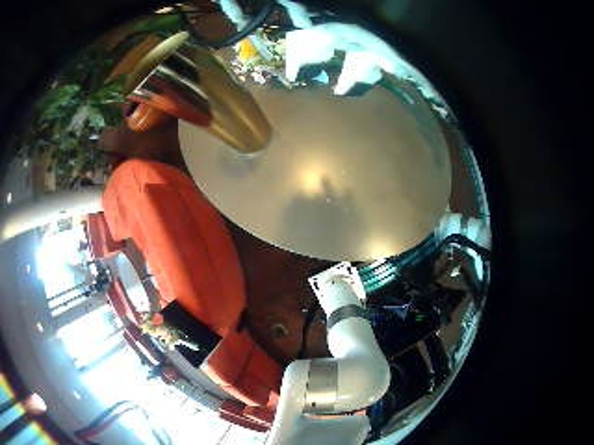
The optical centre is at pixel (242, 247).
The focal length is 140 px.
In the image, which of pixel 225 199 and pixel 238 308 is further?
pixel 238 308

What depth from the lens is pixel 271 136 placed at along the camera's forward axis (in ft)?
0.858

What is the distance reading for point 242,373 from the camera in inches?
40.72

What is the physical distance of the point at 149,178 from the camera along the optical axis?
956mm

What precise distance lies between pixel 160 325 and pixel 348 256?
2.993 ft

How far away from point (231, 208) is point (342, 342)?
371mm

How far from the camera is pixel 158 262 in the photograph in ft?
2.484

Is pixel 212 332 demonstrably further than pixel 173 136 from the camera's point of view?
No

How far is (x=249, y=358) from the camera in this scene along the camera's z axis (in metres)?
1.194

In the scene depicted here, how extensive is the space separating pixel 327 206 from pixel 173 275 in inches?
30.26

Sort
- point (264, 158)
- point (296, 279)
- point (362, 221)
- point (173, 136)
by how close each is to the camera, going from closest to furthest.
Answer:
point (362, 221) < point (264, 158) < point (296, 279) < point (173, 136)

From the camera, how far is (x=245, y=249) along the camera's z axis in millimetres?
1162

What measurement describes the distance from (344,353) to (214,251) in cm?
85.3

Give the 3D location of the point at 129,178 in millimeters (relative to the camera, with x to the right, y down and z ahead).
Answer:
(-1176, -707, 1096)

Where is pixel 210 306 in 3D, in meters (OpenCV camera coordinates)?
(-0.184, 0.357, 0.768)

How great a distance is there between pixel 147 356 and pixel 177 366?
1.107 m

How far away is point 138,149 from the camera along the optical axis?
154.3 centimetres

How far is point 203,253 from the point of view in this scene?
0.824m

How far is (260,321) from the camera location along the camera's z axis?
4.276 ft

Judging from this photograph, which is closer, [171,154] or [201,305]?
[201,305]

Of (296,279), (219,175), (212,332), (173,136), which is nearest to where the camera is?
(219,175)

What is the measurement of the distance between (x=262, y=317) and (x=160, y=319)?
0.958m

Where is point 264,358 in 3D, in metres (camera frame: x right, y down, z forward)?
(0.257, 1.288, 1.304)
